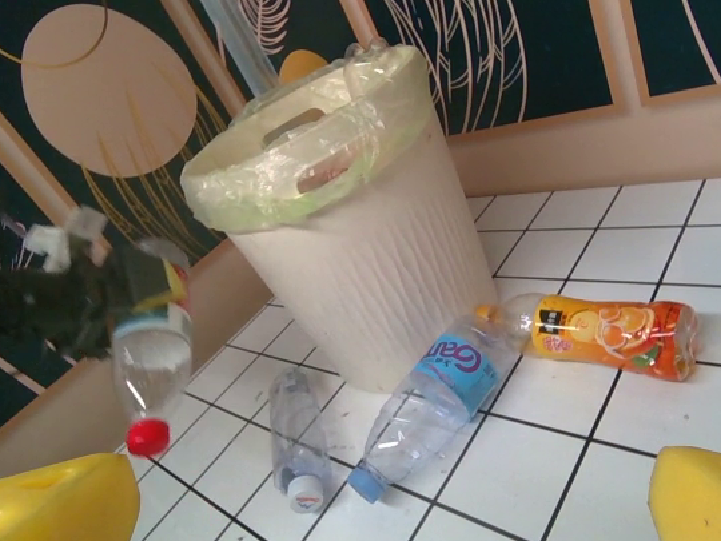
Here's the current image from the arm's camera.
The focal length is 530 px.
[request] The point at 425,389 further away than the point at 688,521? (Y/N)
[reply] Y
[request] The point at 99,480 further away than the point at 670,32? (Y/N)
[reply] N
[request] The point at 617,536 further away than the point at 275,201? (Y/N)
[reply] N
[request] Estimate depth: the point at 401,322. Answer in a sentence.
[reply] I'd estimate 0.523 metres.
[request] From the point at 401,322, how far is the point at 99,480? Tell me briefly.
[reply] 0.448 metres
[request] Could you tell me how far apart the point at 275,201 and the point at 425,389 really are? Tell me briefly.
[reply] About 0.210 metres, straight-line.
